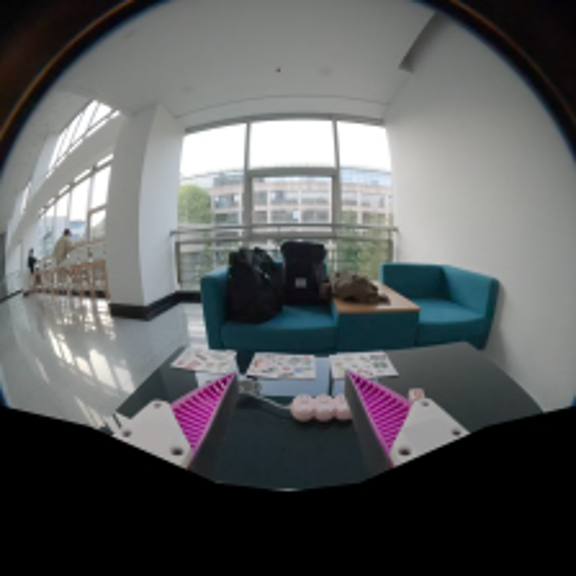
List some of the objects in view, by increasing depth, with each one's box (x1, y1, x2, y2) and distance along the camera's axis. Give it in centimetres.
pink ball object: [334, 393, 352, 419]; 43.3 cm
pink ball object: [314, 393, 337, 422]; 44.4 cm
pink ball object: [291, 393, 316, 422]; 45.1 cm
small pink object: [409, 388, 424, 401]; 45.7 cm
sticker sheet: [329, 352, 399, 381]; 68.1 cm
sticker sheet: [247, 352, 316, 378]; 70.6 cm
sticker sheet: [172, 347, 237, 375]; 71.5 cm
wooden side table: [332, 283, 419, 352]; 105.2 cm
teal sofa: [201, 267, 337, 357]; 109.8 cm
black backpack: [226, 247, 283, 324]; 112.4 cm
brown bag: [329, 270, 388, 303]; 115.3 cm
teal sofa: [381, 262, 499, 350]; 133.2 cm
black backpack: [280, 242, 327, 303]; 150.9 cm

